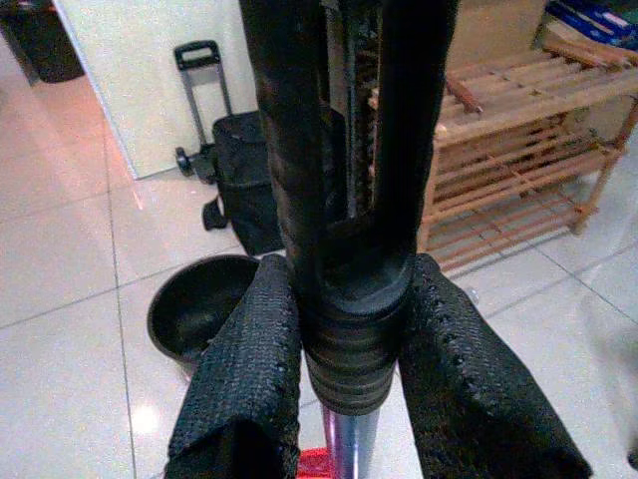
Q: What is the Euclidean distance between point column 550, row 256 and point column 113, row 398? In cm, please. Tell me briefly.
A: They're about 109.9 cm apart.
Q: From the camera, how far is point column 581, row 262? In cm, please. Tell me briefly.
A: That's 101.5 cm.
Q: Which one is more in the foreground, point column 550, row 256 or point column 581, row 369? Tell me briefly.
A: Point column 581, row 369, it seems.
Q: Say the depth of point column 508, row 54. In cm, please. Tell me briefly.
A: I'd estimate 99.7 cm.
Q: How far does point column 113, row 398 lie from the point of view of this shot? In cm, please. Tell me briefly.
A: The depth is 86.8 cm.
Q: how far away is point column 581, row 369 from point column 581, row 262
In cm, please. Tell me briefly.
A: About 30.7 cm apart.
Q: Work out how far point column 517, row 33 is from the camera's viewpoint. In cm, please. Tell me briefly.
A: Its depth is about 97.5 cm.
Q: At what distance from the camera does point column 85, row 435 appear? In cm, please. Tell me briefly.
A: Looks like 81.9 cm.
